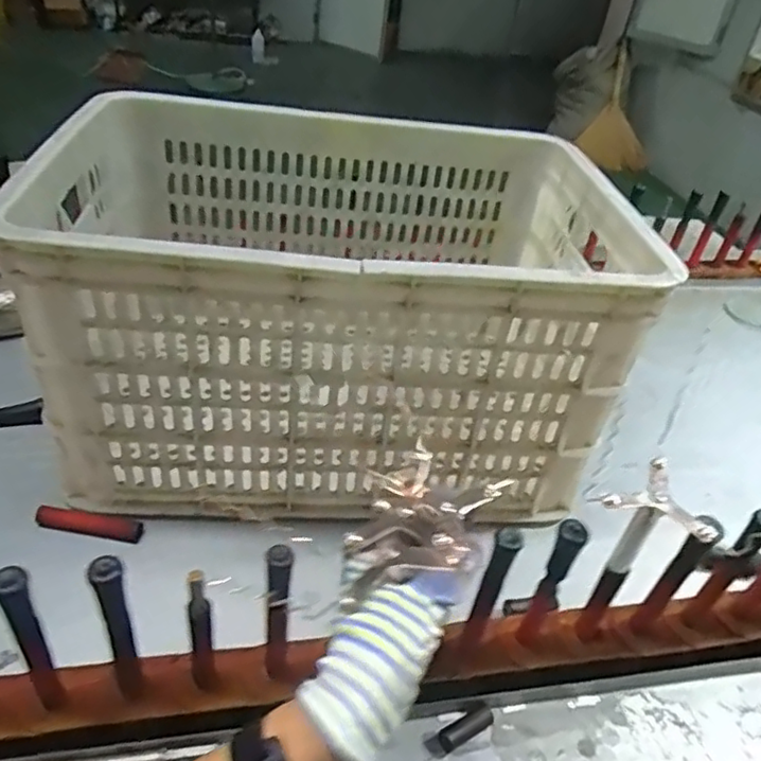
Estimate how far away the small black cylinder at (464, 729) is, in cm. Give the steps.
Edge pixels: (439, 746), (492, 710)
Physical size ≈ 4.9 cm
Apparent size = sqrt((492 - 439)^2 + (746 - 710)^2) = 64 px
Focal length ≈ 650 px
Distance from the camera = focal length * physical size / apparent size = 650 * 4.9 / 64 = 49.8 cm
